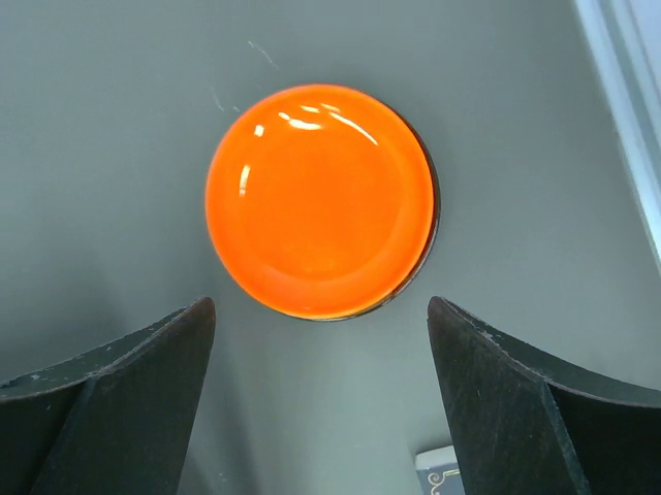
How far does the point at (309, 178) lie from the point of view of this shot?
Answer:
28.4 cm.
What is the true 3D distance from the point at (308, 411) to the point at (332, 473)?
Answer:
4.9 cm.
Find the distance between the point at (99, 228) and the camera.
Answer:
32.4 cm.
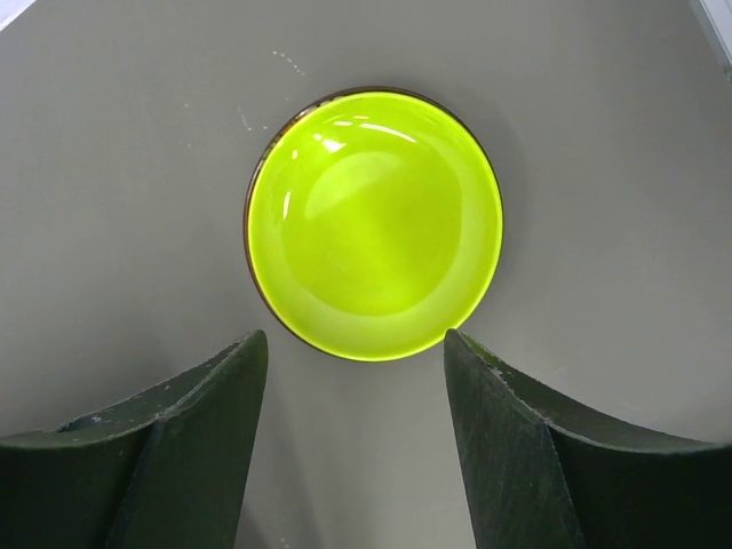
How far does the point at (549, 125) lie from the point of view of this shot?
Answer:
24.5 cm.
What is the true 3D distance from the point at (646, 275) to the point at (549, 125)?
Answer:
9.6 cm.
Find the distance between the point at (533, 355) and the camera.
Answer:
25.3 cm.
